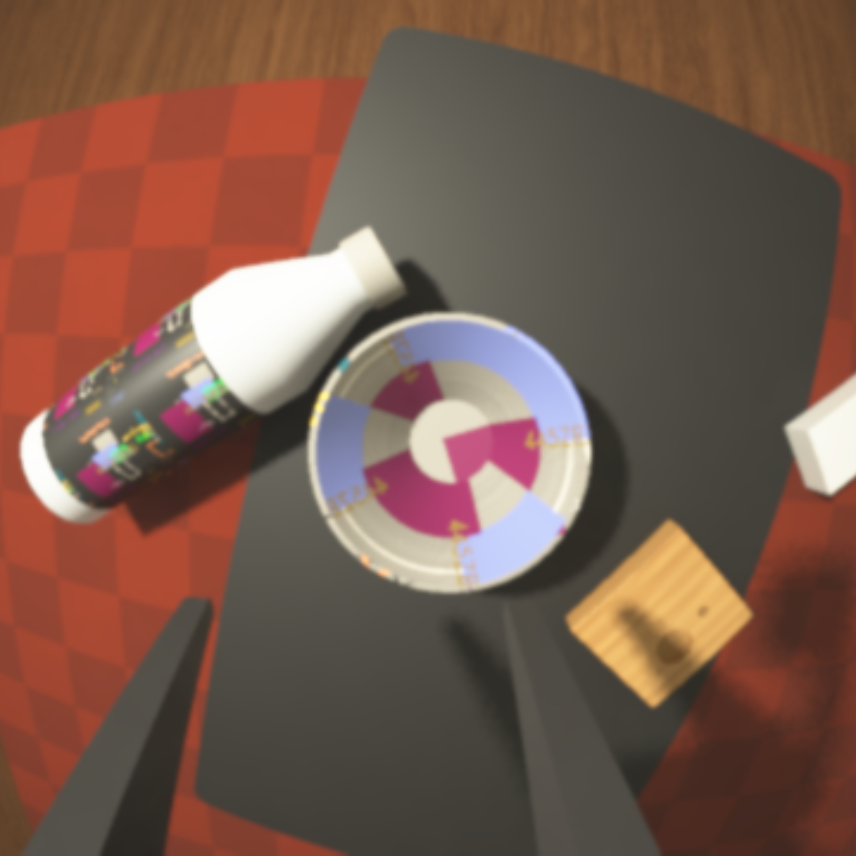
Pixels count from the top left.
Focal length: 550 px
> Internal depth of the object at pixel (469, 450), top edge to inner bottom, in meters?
0.049
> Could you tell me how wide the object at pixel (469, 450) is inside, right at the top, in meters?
0.092
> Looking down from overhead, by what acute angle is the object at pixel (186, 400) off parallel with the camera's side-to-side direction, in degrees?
29
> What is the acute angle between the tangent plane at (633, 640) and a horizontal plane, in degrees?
0
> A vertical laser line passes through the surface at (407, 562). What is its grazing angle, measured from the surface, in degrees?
30
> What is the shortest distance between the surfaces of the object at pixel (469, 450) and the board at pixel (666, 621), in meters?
0.060
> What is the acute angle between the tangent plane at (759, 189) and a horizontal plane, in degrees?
0
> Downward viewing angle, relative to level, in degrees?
84
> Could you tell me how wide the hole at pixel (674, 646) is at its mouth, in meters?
0.019
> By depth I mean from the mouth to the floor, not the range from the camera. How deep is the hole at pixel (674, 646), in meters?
0.006
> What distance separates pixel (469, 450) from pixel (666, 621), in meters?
0.120
